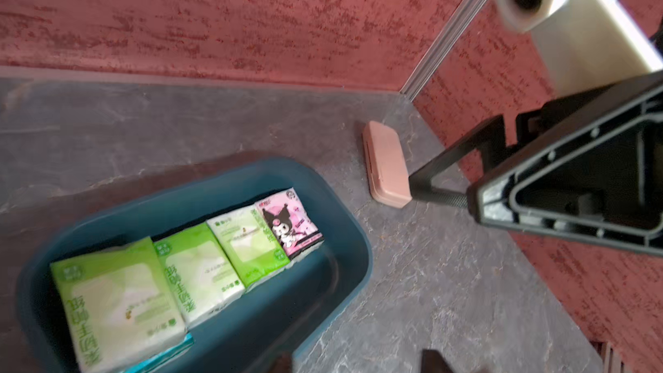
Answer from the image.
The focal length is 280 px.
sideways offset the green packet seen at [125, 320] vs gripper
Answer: I'd say 5.8 in to the left.
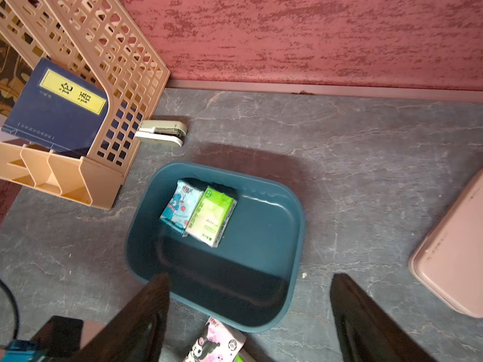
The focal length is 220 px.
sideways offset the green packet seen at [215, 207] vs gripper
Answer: I'd say 2.0 in to the left.
